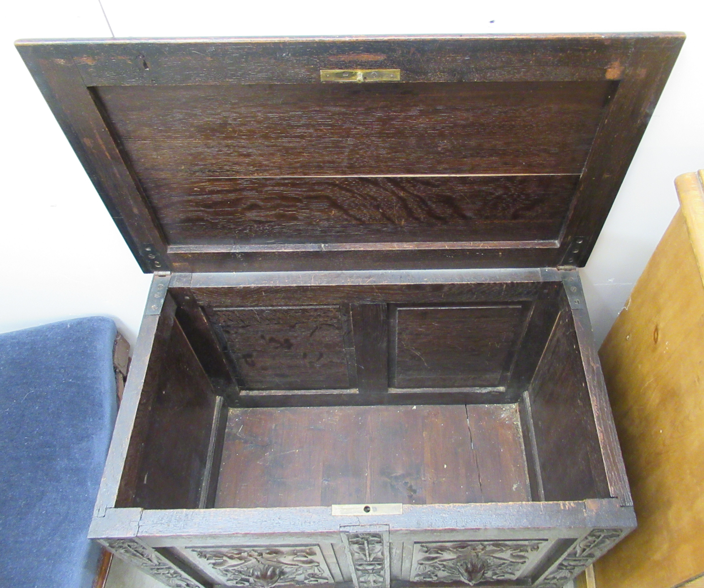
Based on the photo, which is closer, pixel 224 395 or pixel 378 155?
pixel 378 155

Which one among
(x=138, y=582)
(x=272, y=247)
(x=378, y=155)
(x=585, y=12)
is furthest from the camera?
(x=138, y=582)

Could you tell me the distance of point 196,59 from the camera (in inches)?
31.1

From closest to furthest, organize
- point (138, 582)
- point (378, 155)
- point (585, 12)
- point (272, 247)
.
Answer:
point (585, 12)
point (378, 155)
point (272, 247)
point (138, 582)

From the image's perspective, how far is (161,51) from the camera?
2.56 feet

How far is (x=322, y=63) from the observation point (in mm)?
794

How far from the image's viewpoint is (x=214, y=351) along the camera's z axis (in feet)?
4.38

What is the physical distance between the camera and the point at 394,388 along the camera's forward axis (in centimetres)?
148

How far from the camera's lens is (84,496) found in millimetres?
1196

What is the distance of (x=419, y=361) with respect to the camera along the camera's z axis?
4.55 feet

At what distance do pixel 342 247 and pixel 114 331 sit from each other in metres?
0.71

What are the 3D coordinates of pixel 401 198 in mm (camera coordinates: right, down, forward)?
(95, -183, 1028)

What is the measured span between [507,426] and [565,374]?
37 cm

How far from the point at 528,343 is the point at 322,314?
506 mm

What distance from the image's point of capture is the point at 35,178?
3.42ft

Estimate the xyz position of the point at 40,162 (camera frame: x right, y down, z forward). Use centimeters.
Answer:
(-59, -25, 101)

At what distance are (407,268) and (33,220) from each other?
0.81 metres

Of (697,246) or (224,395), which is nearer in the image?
(697,246)

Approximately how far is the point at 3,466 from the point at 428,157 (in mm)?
1164

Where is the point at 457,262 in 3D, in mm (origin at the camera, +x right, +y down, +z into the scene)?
(226, -68, 1148)

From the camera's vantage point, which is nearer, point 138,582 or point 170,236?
point 170,236

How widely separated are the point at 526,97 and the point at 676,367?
524mm

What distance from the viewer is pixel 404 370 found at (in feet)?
4.65
